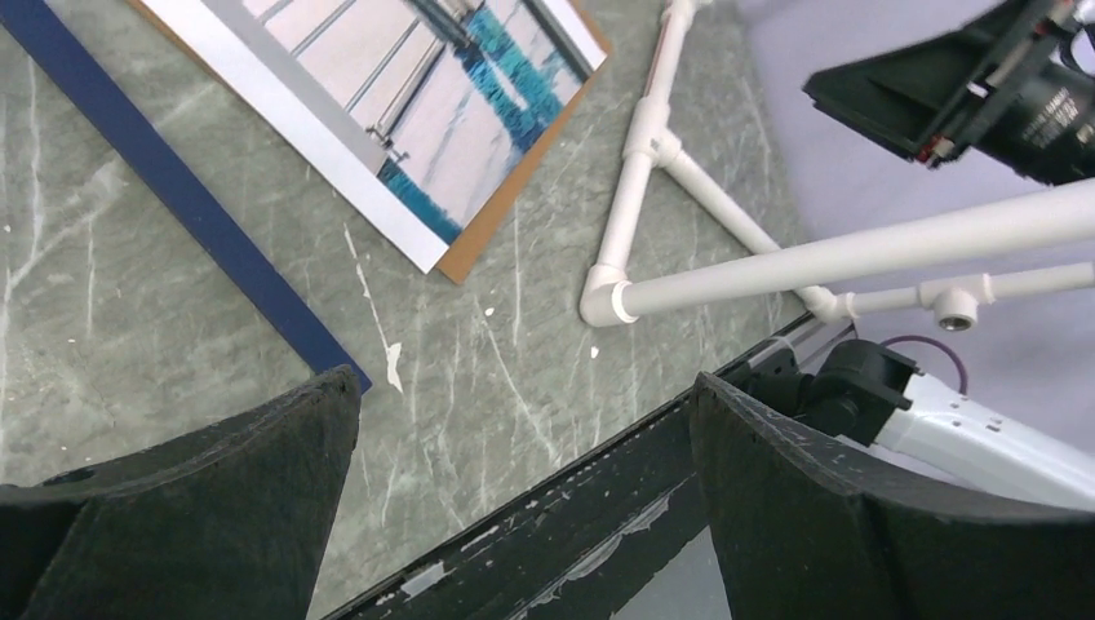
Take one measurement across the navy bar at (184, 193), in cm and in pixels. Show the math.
Physical size: about 2.1 cm
Endpoints: (168, 209), (199, 180)
Apparent size = sqrt((199 - 168)^2 + (209 - 180)^2) = 42 px
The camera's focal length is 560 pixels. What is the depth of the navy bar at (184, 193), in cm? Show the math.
Distance from the camera = focal length * physical size / apparent size = 560 * 2.1 / 42 = 28.0 cm
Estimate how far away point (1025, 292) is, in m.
0.563
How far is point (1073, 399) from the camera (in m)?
0.633
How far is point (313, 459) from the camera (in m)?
0.118
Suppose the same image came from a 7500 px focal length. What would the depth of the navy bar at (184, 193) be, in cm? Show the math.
Distance from the camera = focal length * physical size / apparent size = 7500 * 2.1 / 42 = 375.0 cm
